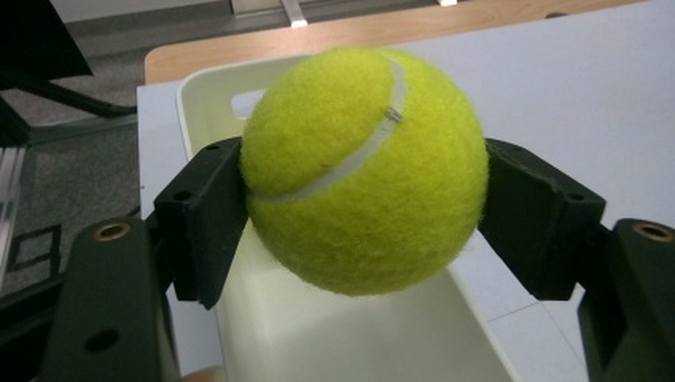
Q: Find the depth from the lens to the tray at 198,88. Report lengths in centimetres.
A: 21.5
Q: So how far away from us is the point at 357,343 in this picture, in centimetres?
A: 20.6
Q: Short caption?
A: Gripper holding a tennis ball over a bin
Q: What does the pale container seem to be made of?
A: It seems to be made of plastic.
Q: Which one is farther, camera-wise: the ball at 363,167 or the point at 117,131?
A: point at 117,131
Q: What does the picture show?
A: A black gripper holds a yellow-green tennis ball above an empty, pale rectangular container on a light-coloured surface.
